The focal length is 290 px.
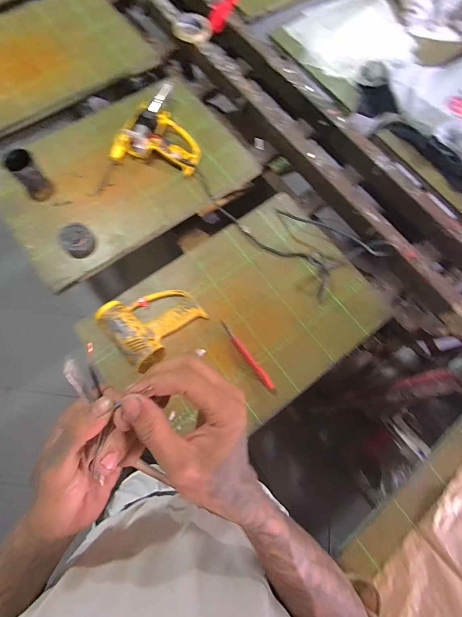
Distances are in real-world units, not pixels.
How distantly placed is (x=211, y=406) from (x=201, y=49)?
3.370 ft

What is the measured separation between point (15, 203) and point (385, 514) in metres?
1.05

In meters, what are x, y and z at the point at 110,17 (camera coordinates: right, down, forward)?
(-0.392, -0.942, 0.953)

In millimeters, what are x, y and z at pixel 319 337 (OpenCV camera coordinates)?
(196, 63, 650)

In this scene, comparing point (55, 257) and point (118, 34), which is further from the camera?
point (118, 34)

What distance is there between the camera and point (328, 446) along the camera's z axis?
4.385 ft

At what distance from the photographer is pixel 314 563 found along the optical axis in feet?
0.92

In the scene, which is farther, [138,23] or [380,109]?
[138,23]

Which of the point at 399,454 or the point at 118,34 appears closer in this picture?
the point at 118,34

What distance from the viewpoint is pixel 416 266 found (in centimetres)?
67.1

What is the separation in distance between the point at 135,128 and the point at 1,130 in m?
0.37

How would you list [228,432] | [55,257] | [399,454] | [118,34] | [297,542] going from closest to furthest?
[228,432], [297,542], [55,257], [118,34], [399,454]

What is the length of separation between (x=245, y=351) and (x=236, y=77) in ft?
2.49

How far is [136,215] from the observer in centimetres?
72.3

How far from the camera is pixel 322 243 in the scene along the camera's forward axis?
2.434ft

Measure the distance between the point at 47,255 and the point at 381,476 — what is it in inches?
52.87

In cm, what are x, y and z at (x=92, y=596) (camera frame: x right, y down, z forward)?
(-11.0, 23.0, 23.5)

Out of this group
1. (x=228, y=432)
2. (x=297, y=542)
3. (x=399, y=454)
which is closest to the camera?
(x=228, y=432)

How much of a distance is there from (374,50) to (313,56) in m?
0.19

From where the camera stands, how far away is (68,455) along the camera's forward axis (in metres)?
0.21

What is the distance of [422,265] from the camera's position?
2.212ft

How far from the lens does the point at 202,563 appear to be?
0.902 feet

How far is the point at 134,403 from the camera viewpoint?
0.21 meters
